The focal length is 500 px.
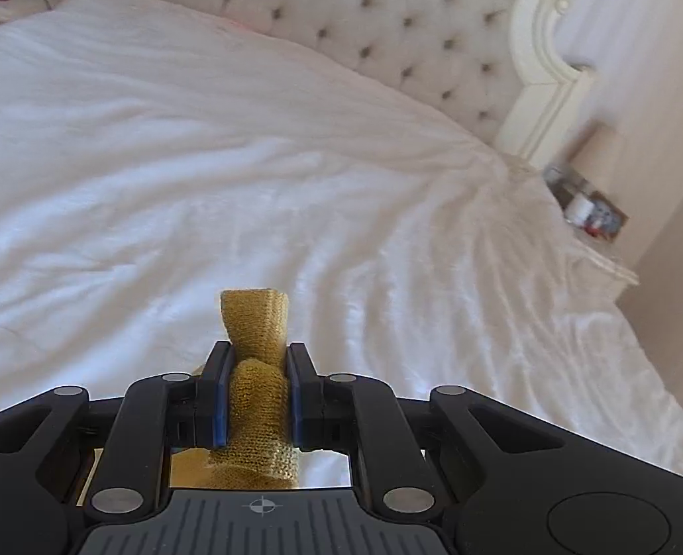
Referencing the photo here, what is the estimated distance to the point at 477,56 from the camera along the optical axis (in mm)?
1553

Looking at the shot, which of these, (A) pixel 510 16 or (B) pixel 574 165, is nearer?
(A) pixel 510 16

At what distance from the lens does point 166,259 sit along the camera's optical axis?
0.542 meters

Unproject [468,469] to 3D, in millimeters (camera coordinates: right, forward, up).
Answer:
(22, 77, -32)

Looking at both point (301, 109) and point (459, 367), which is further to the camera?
point (301, 109)

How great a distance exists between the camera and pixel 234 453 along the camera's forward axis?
12.0cm

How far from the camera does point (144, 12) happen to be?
1077mm

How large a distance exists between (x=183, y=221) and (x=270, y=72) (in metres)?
0.684

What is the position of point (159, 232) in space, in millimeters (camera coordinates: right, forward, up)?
(-219, 570, 54)

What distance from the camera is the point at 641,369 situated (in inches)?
36.96

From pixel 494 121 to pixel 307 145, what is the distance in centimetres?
104.4

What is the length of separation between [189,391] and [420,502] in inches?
2.22

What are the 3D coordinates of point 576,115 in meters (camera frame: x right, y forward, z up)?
(0.945, 1.725, 0.606)

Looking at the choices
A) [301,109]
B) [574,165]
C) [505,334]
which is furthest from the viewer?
[574,165]

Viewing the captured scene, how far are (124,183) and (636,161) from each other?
215.4 centimetres

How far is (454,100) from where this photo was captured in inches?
64.70

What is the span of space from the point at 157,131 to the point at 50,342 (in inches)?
17.81

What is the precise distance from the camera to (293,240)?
2.322 ft

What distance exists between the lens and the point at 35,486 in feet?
0.186

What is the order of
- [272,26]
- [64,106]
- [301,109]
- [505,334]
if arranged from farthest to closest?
[272,26]
[301,109]
[505,334]
[64,106]

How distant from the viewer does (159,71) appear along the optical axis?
0.889 meters

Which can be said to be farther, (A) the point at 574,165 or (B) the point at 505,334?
(A) the point at 574,165

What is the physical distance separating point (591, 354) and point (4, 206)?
3.348ft
